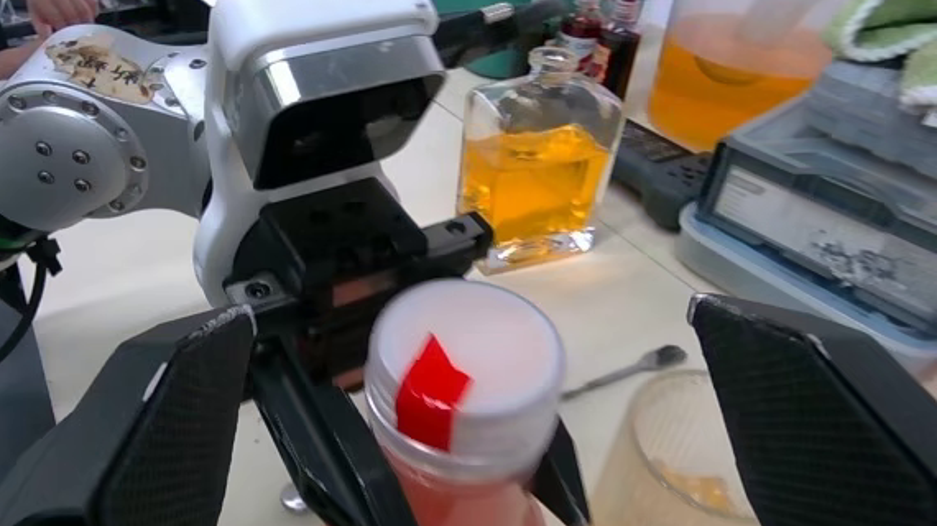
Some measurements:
[request] For grasp planning: is the width of the white cap at (493,334) less than 1.7 cm?
[reply] No
[request] Okay, so there's the little yellow liquid at (533,183). Is the juice bottle at (464,378) closer to the camera than that, or farther?
[reply] closer
[request] Which direction in the image, down or up, should the white cap at (493,334) be moved toward the little yellow liquid at (533,183)?
[reply] up
[request] In terms of distance from the camera, is the white cap at (493,334) closer or farther than the little yellow liquid at (533,183)?
[reply] closer
